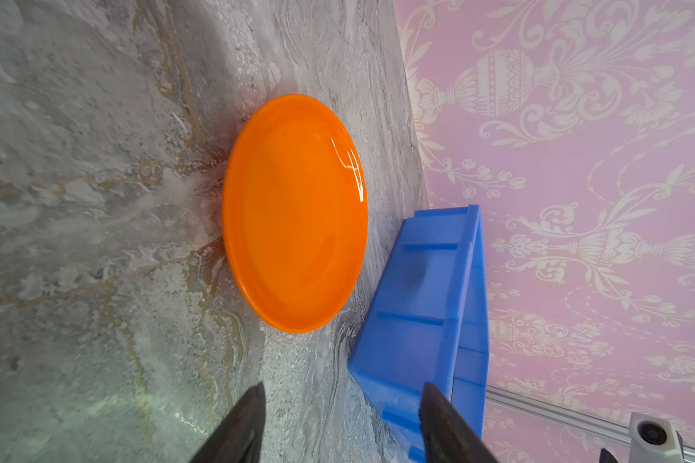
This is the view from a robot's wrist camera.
### Report the depth value at the glossy orange plate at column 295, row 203.
Approximately 19.2cm.

### Report the depth value at the blue bin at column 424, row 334.
Approximately 25.5cm.

### By how much, and which way, is the blue bin off to the side of the gripper?
Right by 7.7cm.

### Sideways distance, fingertips to the glossy orange plate?
Left by 3.1cm.

